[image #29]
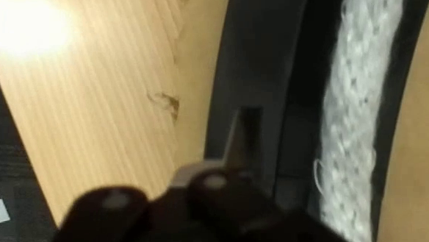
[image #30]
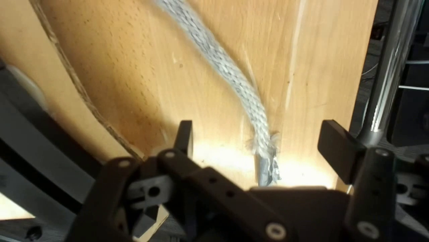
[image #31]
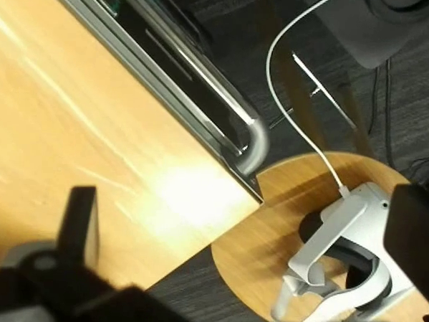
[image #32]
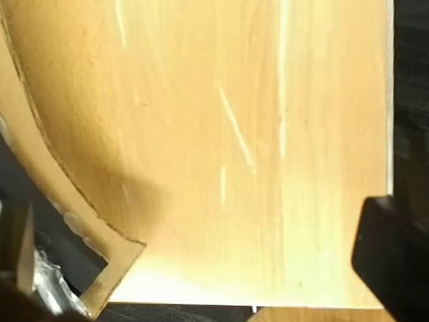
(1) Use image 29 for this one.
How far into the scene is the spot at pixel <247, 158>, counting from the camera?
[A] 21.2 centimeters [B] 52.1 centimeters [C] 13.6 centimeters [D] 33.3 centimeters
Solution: C
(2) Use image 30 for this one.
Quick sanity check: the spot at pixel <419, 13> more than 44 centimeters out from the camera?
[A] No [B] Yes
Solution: A
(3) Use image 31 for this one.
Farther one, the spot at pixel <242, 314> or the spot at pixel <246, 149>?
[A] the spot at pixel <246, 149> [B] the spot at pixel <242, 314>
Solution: B
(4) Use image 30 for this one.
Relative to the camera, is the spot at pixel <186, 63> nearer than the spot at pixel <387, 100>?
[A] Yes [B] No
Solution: A
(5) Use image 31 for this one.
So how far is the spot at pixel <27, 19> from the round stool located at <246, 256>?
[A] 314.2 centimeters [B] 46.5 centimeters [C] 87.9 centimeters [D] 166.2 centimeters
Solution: B
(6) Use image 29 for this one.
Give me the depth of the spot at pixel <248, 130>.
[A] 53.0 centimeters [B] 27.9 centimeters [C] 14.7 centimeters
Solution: C
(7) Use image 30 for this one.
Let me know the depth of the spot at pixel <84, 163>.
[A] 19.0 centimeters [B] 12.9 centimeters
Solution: A
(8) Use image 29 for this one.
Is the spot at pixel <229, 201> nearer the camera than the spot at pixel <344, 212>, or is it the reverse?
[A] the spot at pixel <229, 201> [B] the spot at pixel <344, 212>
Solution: A
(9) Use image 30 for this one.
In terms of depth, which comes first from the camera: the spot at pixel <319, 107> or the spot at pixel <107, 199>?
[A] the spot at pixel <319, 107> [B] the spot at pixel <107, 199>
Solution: B
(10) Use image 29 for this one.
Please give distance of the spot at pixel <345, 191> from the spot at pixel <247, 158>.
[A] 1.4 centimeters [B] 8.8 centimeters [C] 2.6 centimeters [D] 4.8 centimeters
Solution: D
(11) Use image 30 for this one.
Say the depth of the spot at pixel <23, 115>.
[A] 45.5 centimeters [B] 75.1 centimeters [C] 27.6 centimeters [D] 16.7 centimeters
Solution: D
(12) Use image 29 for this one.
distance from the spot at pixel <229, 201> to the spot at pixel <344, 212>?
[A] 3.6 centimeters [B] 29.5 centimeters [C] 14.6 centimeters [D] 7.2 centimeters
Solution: D
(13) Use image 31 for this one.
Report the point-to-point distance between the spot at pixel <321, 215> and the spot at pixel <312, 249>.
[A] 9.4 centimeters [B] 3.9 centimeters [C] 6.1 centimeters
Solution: C
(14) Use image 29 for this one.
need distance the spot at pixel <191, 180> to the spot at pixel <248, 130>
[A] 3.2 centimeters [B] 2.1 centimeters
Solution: A
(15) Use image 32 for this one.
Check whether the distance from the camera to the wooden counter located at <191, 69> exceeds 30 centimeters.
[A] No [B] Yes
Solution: B
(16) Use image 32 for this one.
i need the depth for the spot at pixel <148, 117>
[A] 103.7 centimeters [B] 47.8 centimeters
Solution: B
